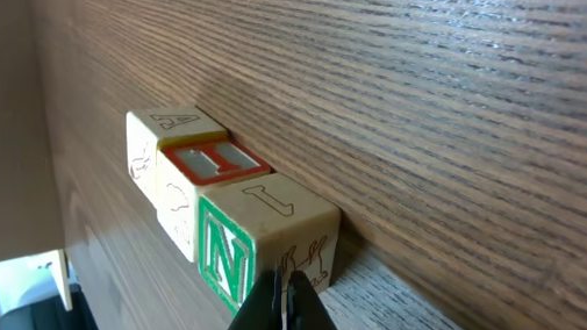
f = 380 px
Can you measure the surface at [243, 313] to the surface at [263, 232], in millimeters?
Approx. 26 millimetres.

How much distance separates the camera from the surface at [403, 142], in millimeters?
Approx. 88 millimetres.

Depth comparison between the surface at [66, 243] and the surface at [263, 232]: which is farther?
The surface at [66, 243].

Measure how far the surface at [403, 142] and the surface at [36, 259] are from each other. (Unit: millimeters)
Approx. 2676 millimetres.

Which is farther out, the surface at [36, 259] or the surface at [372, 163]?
The surface at [36, 259].

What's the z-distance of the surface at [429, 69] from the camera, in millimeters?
Approx. 79 millimetres.

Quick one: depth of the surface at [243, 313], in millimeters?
Approx. 70 millimetres.

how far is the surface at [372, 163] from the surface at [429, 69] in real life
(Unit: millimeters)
Approx. 27 millimetres.

